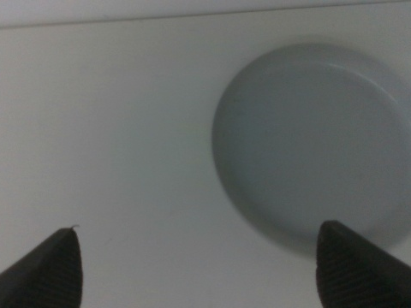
can u tell if the grey bowl at <323, 145> is left or right of gripper Answer: Right
How much does the wrist need to advance for the fingertips to be even with the grey bowl at <323, 145>? Answer in cm. Answer: ~21.8 centimetres
